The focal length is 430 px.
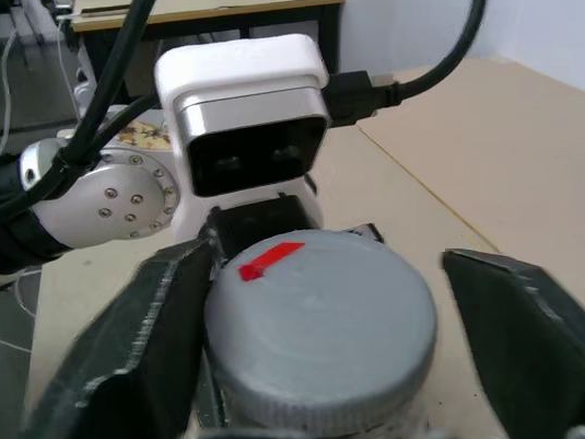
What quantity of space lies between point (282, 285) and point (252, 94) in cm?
5.5

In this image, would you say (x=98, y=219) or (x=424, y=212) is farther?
(x=424, y=212)

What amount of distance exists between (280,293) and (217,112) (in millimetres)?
53

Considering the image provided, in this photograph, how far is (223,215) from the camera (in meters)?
0.150

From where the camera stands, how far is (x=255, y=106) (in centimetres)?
11.6

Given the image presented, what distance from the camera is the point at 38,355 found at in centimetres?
32.1

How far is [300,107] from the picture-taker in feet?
0.394

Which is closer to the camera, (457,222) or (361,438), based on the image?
(361,438)

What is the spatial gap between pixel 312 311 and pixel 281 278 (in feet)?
0.037

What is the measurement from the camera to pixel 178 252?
0.084 m

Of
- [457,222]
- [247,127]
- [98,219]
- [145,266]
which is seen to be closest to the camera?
[145,266]

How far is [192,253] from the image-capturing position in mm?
87

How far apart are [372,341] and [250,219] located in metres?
0.075

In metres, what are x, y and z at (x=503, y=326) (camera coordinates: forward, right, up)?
(0.076, 0.037, -0.019)

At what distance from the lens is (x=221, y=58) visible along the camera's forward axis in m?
0.120

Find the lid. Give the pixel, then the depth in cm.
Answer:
[320,326], 8.3 cm

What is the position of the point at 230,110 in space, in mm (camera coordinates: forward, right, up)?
(114, -17, 29)

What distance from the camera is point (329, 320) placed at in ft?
0.275
